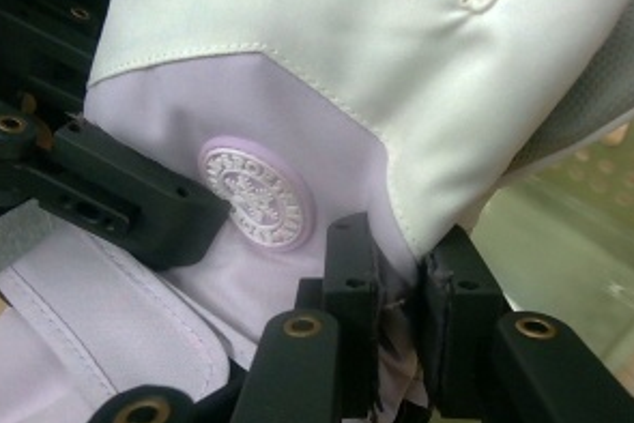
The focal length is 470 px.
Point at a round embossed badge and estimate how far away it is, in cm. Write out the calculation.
Location: (246, 174)
Edge pixels: (207, 142), (303, 237)
Span in pixels = sqrt((303 - 207)^2 + (237 - 142)^2) = 135 px
Real span ≈ 2.9 cm
Distance = focal length * real span / span in pixels = 470 * 2.9 / 135 = 10.1 cm
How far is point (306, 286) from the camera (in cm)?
8.8
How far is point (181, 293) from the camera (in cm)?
11.4
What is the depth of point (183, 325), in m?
0.106
